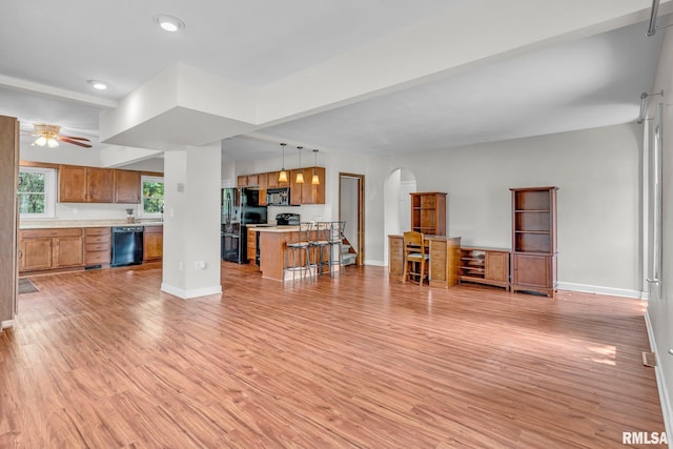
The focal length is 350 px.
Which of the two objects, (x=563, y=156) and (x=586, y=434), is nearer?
(x=586, y=434)

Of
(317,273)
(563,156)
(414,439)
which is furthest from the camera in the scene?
(317,273)

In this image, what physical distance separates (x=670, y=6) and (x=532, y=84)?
1846mm

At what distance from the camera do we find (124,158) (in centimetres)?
690

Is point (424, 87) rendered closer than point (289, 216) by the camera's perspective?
Yes

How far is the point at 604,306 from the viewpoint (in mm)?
4453

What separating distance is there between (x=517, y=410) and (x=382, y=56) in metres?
2.60

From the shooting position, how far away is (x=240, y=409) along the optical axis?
81.9 inches

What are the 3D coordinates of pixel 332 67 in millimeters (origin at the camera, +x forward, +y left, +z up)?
(3088, 32, 1374)

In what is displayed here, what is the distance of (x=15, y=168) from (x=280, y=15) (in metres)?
3.09

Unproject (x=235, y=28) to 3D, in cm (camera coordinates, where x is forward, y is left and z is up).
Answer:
(262, 76, 146)

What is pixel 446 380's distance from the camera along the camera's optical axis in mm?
2457

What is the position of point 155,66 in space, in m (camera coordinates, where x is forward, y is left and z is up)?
(3.28, 1.69, 1.47)

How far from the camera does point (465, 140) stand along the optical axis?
6.00 m

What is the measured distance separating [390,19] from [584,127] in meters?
4.21

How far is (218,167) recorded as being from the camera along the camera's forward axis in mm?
5191

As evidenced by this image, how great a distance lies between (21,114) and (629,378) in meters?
7.41

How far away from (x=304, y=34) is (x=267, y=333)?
264cm

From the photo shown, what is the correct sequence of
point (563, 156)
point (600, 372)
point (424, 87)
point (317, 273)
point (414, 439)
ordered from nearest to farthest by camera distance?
point (414, 439), point (600, 372), point (424, 87), point (563, 156), point (317, 273)

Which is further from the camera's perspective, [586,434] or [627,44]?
[627,44]

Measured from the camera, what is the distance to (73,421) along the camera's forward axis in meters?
1.95

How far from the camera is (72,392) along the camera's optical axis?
2.25 metres

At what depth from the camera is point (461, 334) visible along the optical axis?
3.39 m
